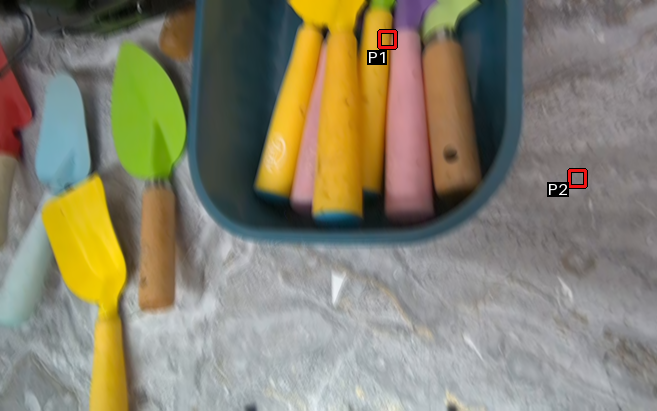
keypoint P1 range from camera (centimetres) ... 22.0
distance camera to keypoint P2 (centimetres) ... 19.0
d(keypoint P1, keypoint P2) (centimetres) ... 12.4
